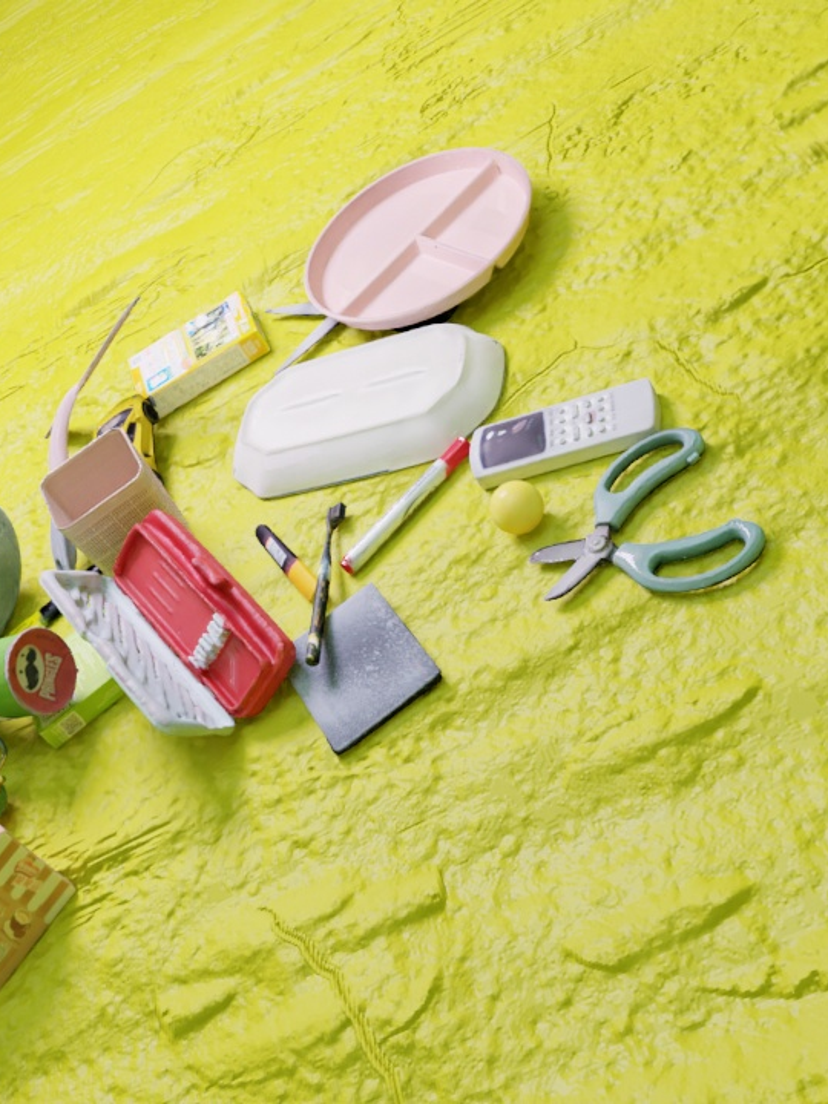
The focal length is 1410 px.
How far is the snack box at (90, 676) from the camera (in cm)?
118.8
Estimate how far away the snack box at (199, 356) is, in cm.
141.6
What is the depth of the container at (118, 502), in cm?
122.7
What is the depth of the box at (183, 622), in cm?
109.0
